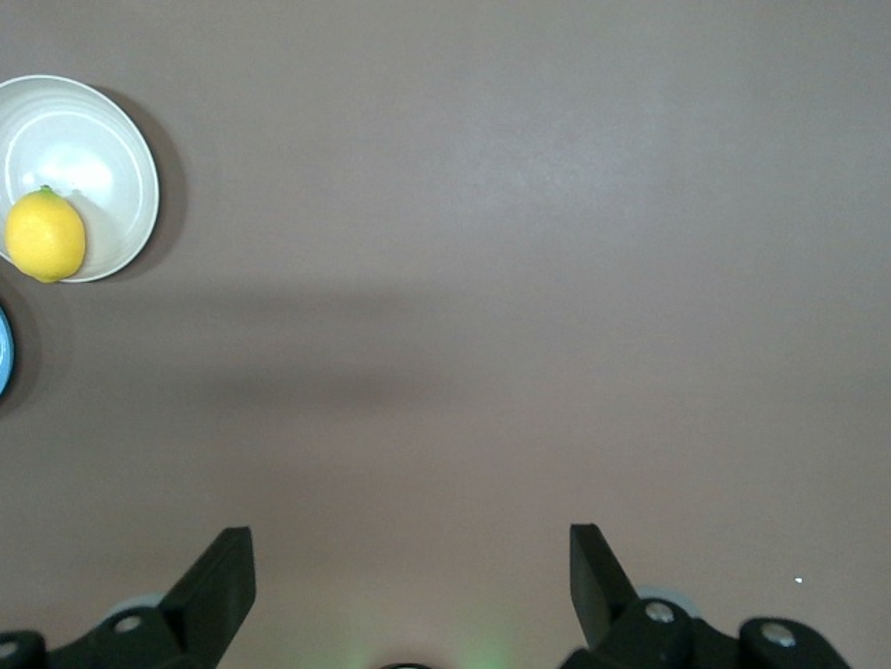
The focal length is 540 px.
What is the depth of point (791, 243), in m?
0.562
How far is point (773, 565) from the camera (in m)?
0.636
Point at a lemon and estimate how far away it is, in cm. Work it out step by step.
Position in the image: (46, 233)
Edge pixels: (16, 267), (74, 209)
Apparent size = √((74 - 16)² + (267 - 209)²) = 82 px
Physical size ≈ 7.5 cm
Distance from the camera = focal length × physical size / apparent size = 540 × 7.5 / 82 = 49.4 cm
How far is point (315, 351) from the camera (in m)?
0.585
